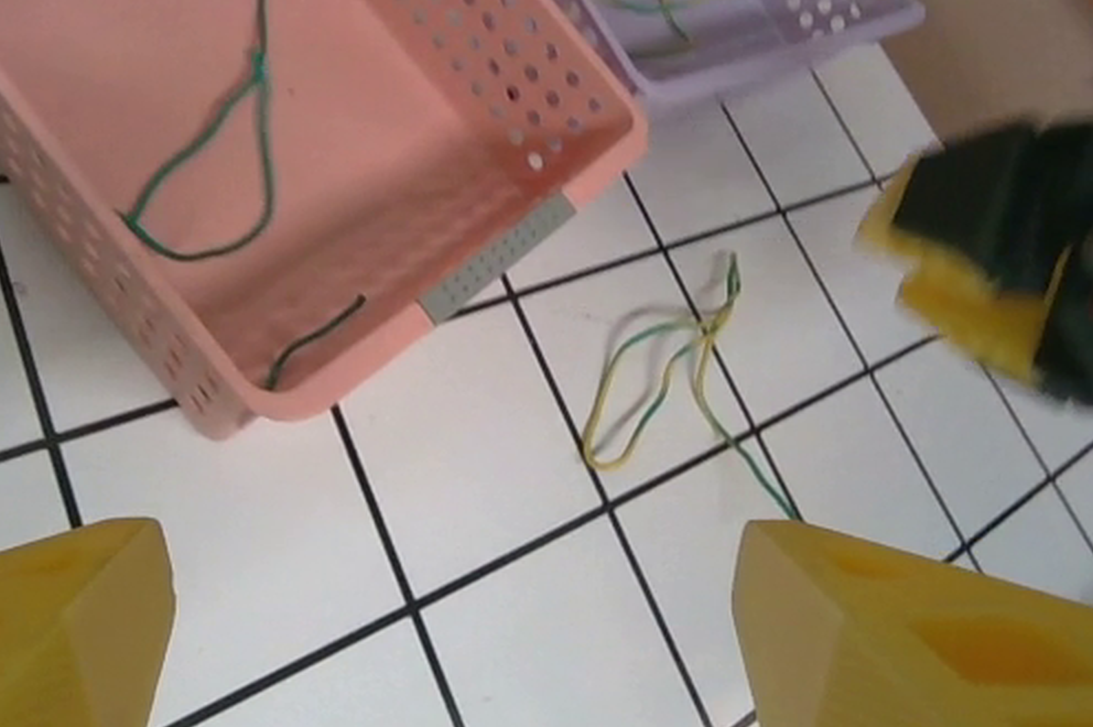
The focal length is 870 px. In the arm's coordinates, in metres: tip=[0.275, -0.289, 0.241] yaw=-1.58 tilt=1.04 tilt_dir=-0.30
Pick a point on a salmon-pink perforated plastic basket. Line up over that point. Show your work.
Salmon-pink perforated plastic basket: pixel (80, 16)
Spot straight below the gripper: (128, 668)
Gap right in the picture ~ -0.063 m
Gap up in the picture ~ 0.241 m
Picture right, in the arm's axes = (cos(yaw), sin(yaw)) = (cos(-1.58), sin(-1.58)) = (-0.009, -1.000)
Picture up, in the arm's axes = (-sin(yaw), cos(yaw)) = (1.000, -0.009)
Move = gap right * picture right + gap up * picture up = -0.063 * (-0.009, -1.000) + 0.241 * (1.000, -0.009) = (0.242, 0.061) m
New position = tip + move = (0.275, -0.289) + (0.242, 0.061) = (0.517, -0.228) m
Length of the move = sqrt(0.242**2 + 0.061**2) = 0.250 m
Lined up to begin with (within 0.02 m)? 0.250 >= 0.02, so no
